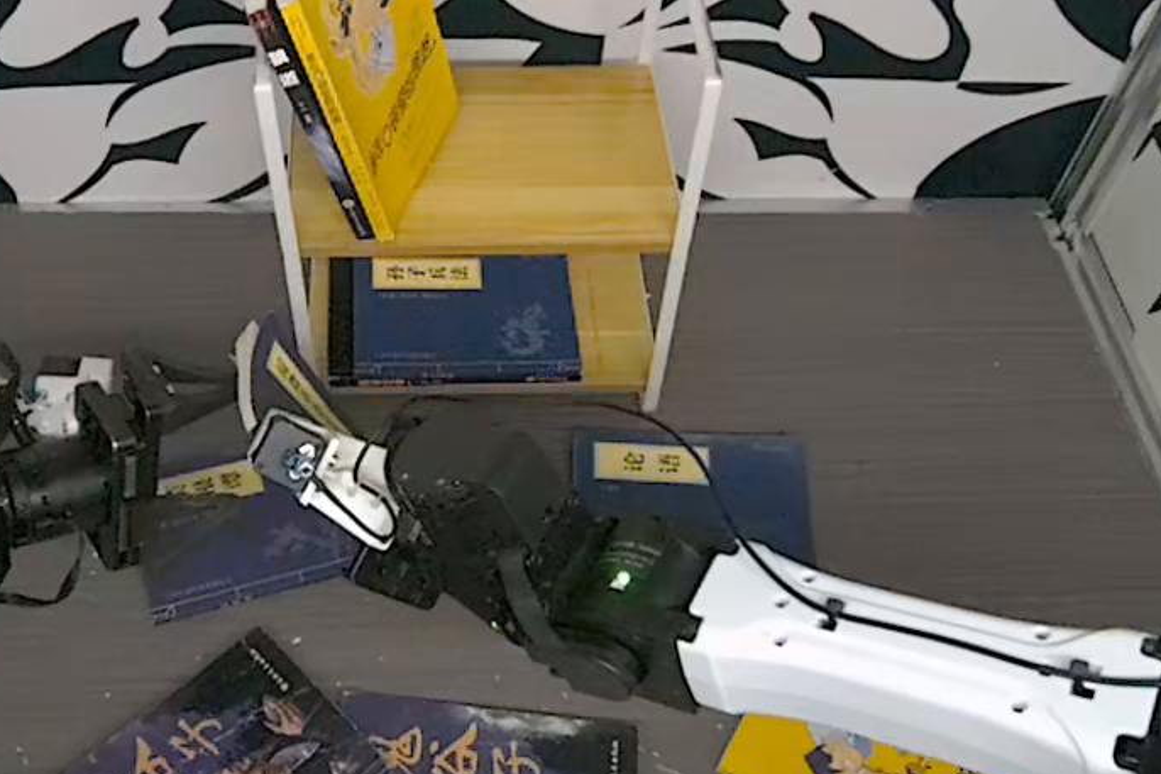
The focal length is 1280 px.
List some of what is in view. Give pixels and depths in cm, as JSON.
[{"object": "wooden white frame bookshelf", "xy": [545, 237], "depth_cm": 94.2}, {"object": "black book leaning on shelf", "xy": [273, 24], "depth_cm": 78.4}]
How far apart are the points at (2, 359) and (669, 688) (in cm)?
39.8
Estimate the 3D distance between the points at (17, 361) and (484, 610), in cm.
29.8
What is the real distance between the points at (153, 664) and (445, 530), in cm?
43.5
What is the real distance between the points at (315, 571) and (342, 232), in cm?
26.5
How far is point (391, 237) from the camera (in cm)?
93.0
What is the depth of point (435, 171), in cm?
97.4
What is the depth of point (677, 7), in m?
1.127
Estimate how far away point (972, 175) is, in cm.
126.2
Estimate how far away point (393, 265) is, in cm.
110.4
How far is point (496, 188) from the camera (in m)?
0.964
